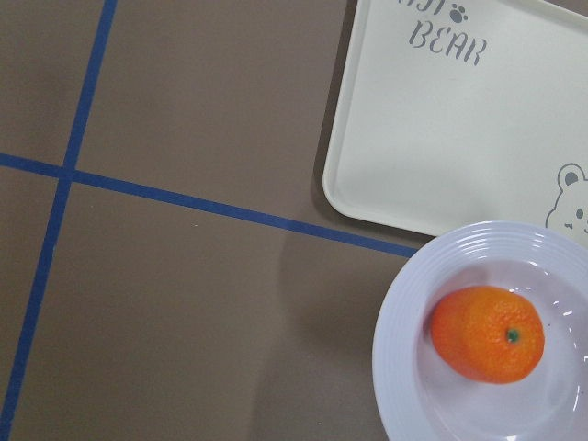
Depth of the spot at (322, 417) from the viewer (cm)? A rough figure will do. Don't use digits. forty centimetres
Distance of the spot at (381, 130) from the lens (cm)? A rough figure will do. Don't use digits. forty-two centimetres
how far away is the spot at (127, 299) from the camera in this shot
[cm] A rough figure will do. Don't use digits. thirty-seven centimetres
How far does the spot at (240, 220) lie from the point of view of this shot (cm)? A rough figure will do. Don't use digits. thirty-nine centimetres
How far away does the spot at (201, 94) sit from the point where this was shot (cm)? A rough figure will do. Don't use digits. thirty-nine centimetres
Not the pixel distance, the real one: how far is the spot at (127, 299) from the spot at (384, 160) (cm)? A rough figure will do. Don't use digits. twenty-seven centimetres
